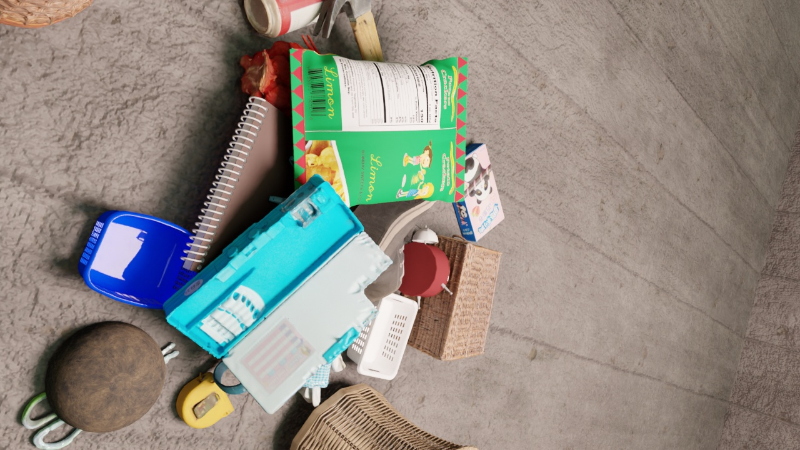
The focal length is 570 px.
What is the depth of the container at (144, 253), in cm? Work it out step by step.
Endpoints: (79, 273), (196, 273)
Actual size ~ 13.0 cm
Size in pixels = 196 - 79 = 117 px
Depth = focal length * actual size / size in pixels = 570 * 13.0 / 117 = 63.3 cm
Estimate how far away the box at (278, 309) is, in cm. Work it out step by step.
Endpoints: (214, 374), (368, 236)
Actual size ~ 23.9 cm
Size in pixels = sqrt((368 - 214)**2 + (374 - 236)**2) = 207 px
Depth = focal length * actual size / size in pixels = 570 * 23.9 / 207 = 65.8 cm
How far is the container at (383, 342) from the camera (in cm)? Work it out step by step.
Endpoints: (396, 293), (368, 376)
Actual size ~ 13.7 cm
Size in pixels = sqrt((396 - 368)**2 + (376 - 293)**2) = 88 px
Depth = focal length * actual size / size in pixels = 570 * 13.7 / 88 = 88.7 cm
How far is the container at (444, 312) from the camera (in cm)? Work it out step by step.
Endpoints: (476, 245), (441, 360)
Actual size ~ 19.8 cm
Size in pixels = sqrt((476 - 441)**2 + (360 - 245)**2) = 120 px
Depth = focal length * actual size / size in pixels = 570 * 19.8 / 120 = 94.0 cm
